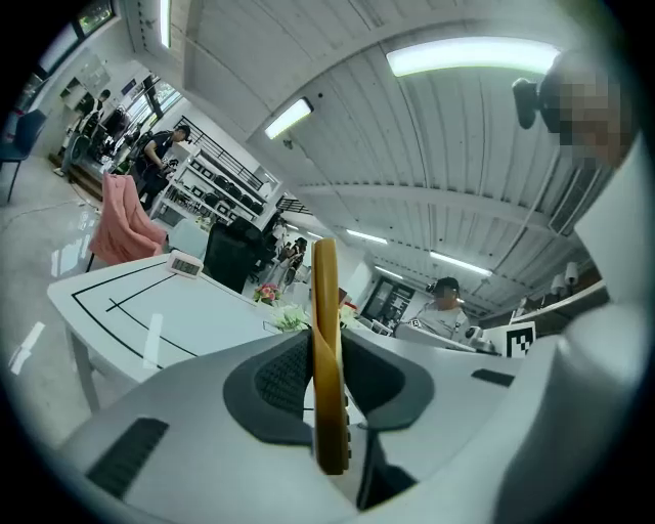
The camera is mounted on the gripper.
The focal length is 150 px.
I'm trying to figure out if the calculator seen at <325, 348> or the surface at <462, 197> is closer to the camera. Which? the calculator seen at <325, 348>
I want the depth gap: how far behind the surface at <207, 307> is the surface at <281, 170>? 3.16 metres
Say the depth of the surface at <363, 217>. 3.81 metres
